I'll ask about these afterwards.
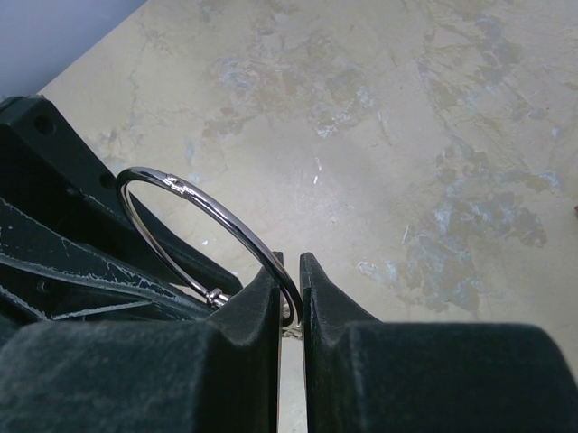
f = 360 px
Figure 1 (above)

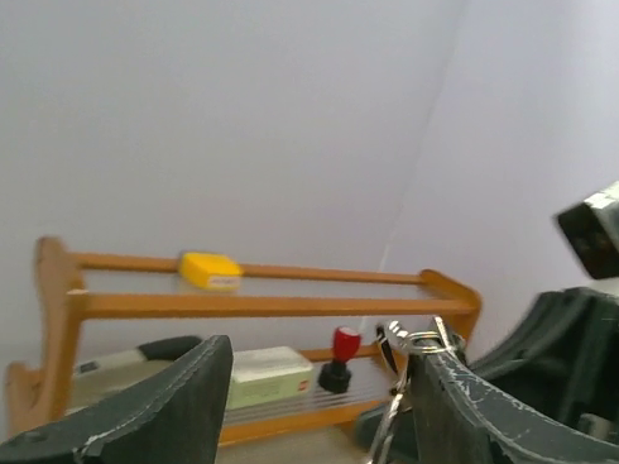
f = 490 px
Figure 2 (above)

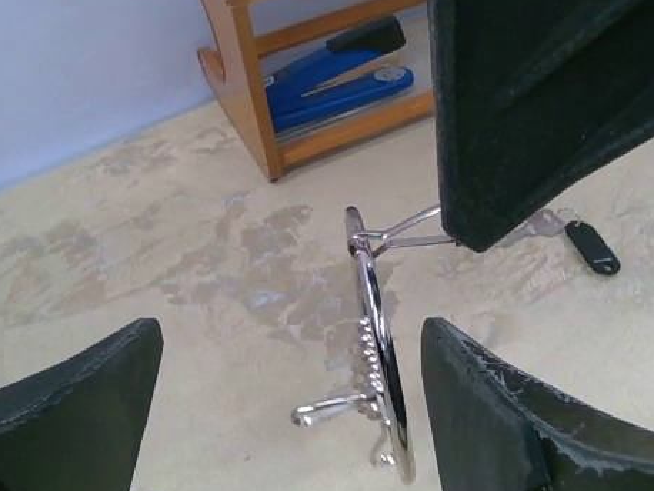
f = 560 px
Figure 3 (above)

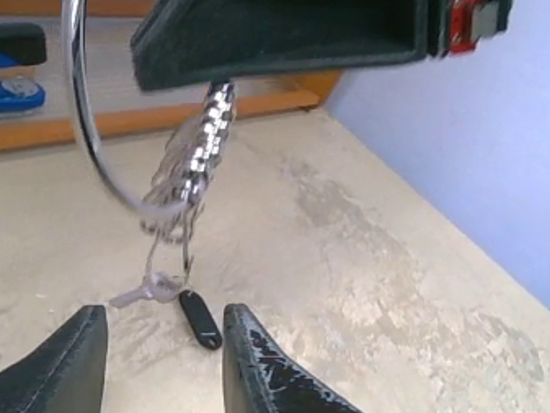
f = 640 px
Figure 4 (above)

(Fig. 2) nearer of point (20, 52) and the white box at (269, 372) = Point (20, 52).
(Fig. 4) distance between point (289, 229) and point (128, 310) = 0.193m.
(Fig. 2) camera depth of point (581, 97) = 0.631m.
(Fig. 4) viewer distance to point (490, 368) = 0.558m.
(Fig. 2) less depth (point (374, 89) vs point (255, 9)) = Point (255, 9).
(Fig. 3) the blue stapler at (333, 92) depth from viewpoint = 0.492m.
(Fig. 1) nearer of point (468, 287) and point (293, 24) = Point (468, 287).
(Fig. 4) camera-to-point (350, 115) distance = 0.777m.
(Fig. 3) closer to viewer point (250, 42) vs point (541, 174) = Point (541, 174).
